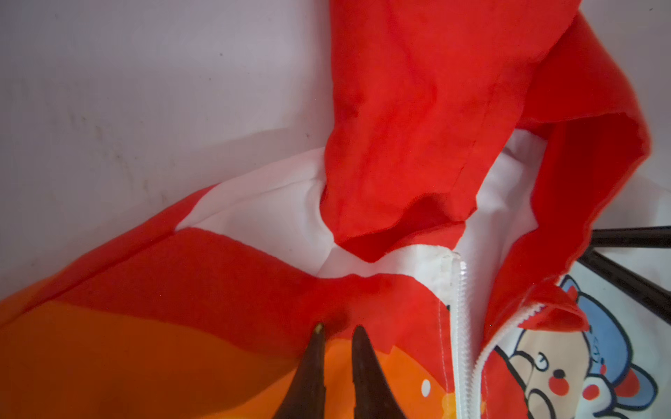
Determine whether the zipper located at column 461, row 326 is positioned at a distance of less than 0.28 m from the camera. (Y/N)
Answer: Y
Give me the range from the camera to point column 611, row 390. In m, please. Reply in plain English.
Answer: I'd say 0.177 m.
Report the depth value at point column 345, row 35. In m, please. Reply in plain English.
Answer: 0.104 m from the camera.
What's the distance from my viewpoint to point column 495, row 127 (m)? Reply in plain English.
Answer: I'd estimate 0.136 m.
